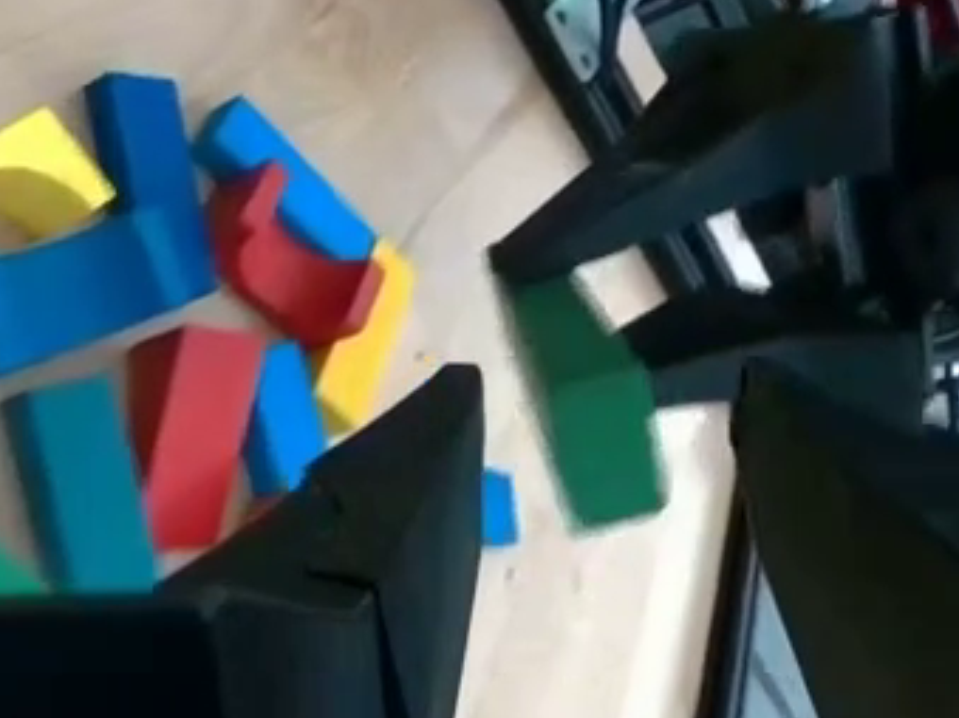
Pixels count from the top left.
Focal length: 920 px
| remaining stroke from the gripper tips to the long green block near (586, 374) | 21 mm |
